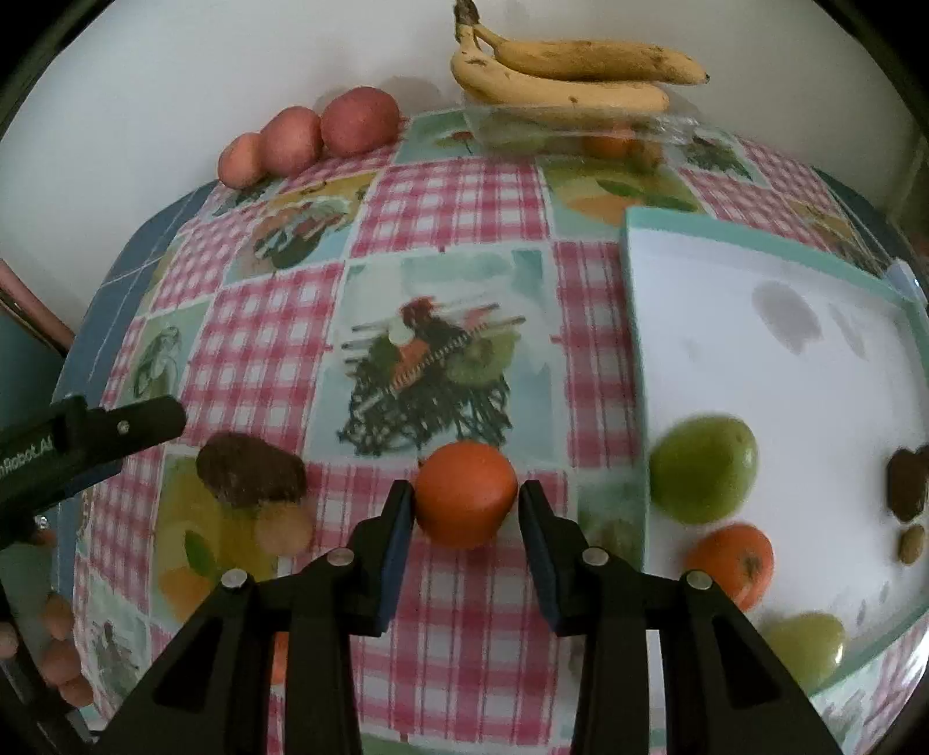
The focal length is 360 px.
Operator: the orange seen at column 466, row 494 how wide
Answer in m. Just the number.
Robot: 0.032
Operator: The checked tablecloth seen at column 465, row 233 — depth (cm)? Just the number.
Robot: 19.3
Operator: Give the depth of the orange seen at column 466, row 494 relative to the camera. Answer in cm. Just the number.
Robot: 10.1
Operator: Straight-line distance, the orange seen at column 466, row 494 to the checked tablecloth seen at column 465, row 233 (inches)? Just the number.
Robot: 6.1
